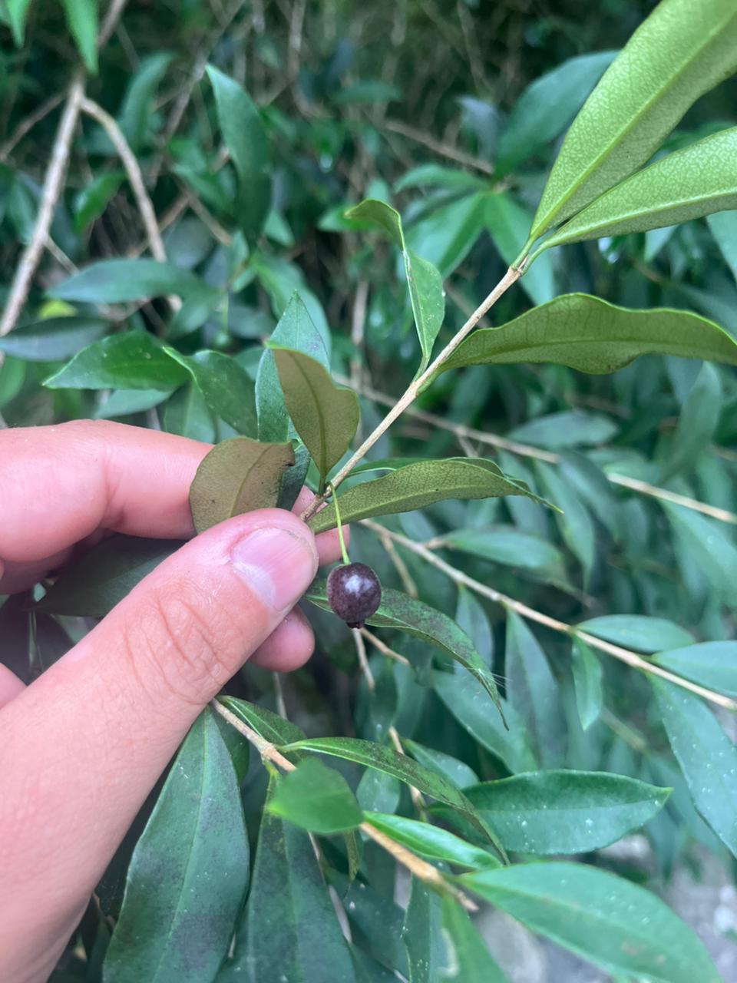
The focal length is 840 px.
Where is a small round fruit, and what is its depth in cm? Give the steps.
Location: (354, 593)
Opposite edges: (349, 564), (360, 627)
Apparent span = sqrt((360 - 349)**2 + (627 - 564)**2) = 64 px
True span ~ 1.1 cm
Depth = focal length * true span / apparent span = 840 * 1.1 / 64 = 14.4 cm
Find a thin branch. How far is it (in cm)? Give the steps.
Location: (365, 825)
Opposite edges: (210, 704), (476, 910)
Apparent span = sqrt((476 - 210)**2 + (910 - 704)**2) = 336 px
True span ~ 5.1 cm
Depth = focal length * true span / apparent span = 840 * 5.1 / 336 = 12.8 cm
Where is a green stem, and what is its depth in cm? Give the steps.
Location: (339, 527)
Opposite edges: (332, 484), (346, 564)
Apparent span = sqrt((346 - 332)**2 + (564 - 484)**2) = 81 px
True span ~ 1.4 cm
Depth = focal length * true span / apparent span = 840 * 1.4 / 81 = 14.5 cm
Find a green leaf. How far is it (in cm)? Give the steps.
Location: (421, 488)
Opposite edges: (312, 516), (523, 483)
Apparent span = sqrt((523 - 312)**2 + (516 - 483)**2) = 214 px
True span ~ 3.6 cm
Depth = focal length * true span / apparent span = 840 * 3.6 / 214 = 14.1 cm
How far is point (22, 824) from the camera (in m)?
0.142
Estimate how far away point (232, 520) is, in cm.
15.8
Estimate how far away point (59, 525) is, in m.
0.189
